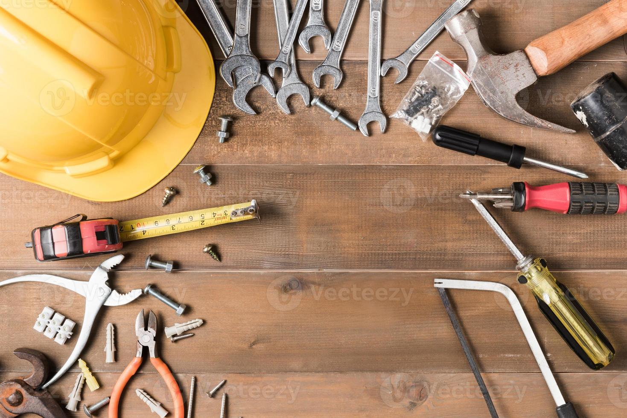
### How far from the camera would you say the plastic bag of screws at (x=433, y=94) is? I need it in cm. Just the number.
42.0

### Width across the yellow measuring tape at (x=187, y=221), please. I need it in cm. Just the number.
1.4

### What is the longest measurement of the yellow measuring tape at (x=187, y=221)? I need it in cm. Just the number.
11.1

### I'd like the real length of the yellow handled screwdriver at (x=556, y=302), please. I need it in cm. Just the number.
17.1

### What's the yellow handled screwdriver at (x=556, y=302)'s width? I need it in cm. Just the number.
2.6

